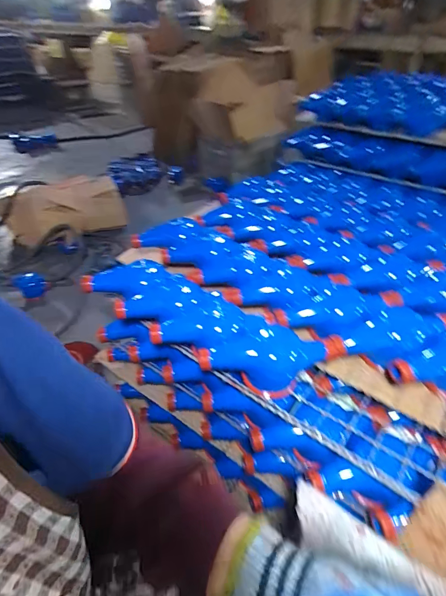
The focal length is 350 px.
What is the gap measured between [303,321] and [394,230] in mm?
377

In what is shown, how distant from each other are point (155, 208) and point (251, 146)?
24.63 inches

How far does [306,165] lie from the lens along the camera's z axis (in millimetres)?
1115

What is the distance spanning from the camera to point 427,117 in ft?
3.32

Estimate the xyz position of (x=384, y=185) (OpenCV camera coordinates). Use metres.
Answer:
(0.442, -0.311, 0.992)

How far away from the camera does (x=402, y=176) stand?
1.01 m

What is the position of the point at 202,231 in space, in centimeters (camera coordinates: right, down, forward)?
(-4.4, -13.9, 73.2)

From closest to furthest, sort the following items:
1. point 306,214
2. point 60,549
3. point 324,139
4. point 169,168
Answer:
point 60,549 → point 306,214 → point 324,139 → point 169,168

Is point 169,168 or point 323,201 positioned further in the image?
point 169,168

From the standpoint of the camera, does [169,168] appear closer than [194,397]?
No

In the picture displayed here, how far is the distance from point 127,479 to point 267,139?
1.97 metres

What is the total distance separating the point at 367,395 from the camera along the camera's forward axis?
538mm

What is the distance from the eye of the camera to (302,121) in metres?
1.16

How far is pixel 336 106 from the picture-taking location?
3.590ft

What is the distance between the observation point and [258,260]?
0.67 m

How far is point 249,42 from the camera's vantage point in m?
2.41

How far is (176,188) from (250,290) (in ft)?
5.29

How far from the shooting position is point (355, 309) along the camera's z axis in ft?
1.85

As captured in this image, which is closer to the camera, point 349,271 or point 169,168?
point 349,271

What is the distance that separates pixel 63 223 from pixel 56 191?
0.436 feet

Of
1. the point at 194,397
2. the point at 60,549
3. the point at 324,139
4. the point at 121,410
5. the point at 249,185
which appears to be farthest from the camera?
the point at 324,139

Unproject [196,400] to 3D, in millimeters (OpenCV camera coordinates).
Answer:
(-48, 185, 643)

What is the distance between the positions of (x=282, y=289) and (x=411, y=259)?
11.03 inches
